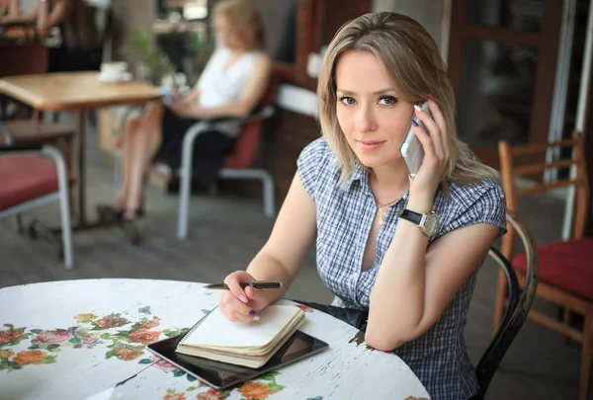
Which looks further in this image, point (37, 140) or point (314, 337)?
point (37, 140)

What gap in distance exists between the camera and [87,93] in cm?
371

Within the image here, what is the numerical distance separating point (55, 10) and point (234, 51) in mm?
967

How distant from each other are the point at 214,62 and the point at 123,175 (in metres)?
0.84

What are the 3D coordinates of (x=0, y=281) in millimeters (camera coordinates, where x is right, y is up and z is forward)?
(-1302, -361, 3293)

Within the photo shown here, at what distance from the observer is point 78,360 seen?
126 centimetres

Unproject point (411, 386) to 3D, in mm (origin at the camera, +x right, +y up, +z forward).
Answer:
(185, -300, 1202)

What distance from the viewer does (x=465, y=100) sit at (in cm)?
510

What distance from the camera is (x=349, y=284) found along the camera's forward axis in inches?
62.2

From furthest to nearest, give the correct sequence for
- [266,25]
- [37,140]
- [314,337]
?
[266,25]
[37,140]
[314,337]

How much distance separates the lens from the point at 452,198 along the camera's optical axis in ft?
4.80

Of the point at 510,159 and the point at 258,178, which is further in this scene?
the point at 258,178

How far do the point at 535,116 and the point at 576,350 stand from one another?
2117 millimetres

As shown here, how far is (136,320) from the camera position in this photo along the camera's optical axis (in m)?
1.41

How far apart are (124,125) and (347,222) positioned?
2.71 meters

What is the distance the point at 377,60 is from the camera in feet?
4.65

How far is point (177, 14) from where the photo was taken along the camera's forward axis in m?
5.27

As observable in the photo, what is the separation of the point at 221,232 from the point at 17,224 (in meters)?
1.09

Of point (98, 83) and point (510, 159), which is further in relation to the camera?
point (98, 83)

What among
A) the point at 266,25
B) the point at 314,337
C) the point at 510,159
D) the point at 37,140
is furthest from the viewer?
the point at 266,25

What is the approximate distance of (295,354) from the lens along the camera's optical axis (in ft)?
4.21

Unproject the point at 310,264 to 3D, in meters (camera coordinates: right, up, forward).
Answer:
(0.07, -0.31, 3.64)

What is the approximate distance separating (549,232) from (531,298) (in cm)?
264
